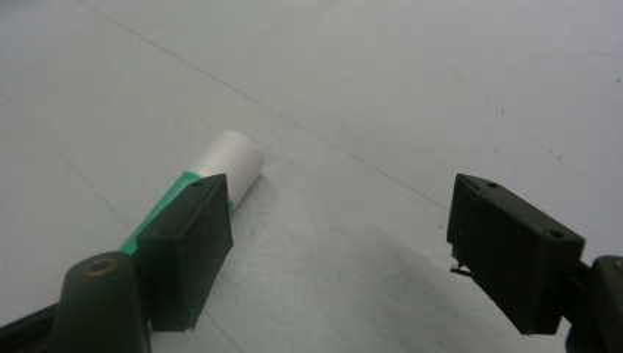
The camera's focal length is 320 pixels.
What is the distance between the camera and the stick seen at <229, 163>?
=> Roughly 132 millimeters.
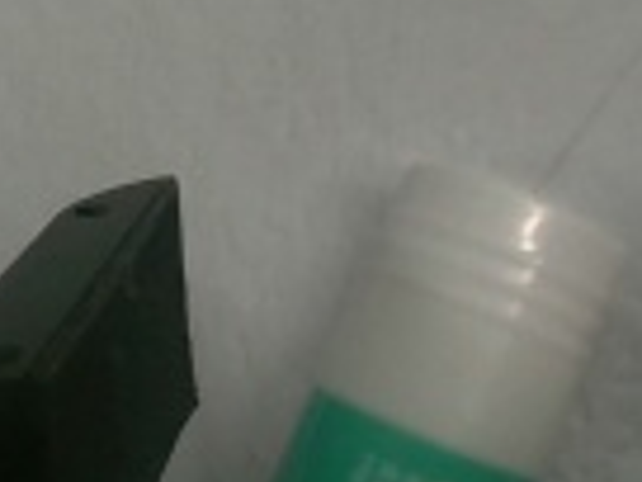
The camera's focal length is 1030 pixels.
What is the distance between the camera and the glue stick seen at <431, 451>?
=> Roughly 96 millimeters.
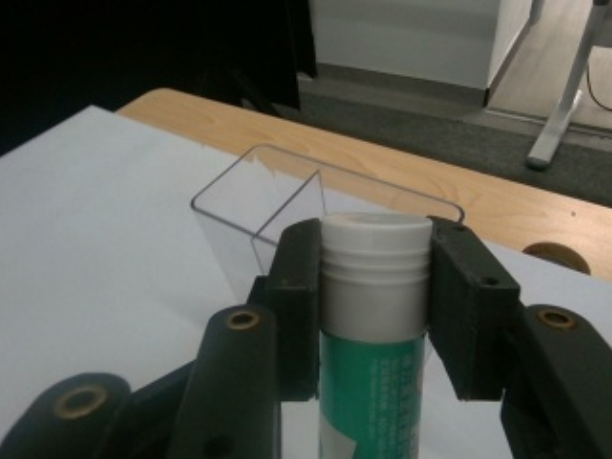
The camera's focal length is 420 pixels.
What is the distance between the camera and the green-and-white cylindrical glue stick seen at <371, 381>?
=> Roughly 87 millimeters.
